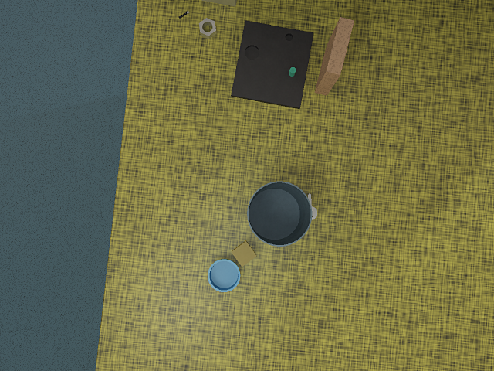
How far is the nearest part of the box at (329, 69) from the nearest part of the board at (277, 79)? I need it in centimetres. 2.3 centimeters
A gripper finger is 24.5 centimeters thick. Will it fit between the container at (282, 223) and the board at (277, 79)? No
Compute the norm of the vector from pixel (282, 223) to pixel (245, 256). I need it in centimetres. 9.9 centimeters
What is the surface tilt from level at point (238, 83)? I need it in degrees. 0 deg
